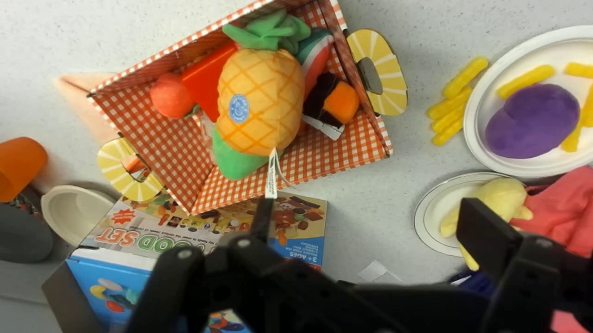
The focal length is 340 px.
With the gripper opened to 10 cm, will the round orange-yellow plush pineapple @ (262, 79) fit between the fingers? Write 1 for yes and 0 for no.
1
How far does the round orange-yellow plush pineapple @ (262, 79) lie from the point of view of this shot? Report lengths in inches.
11 in
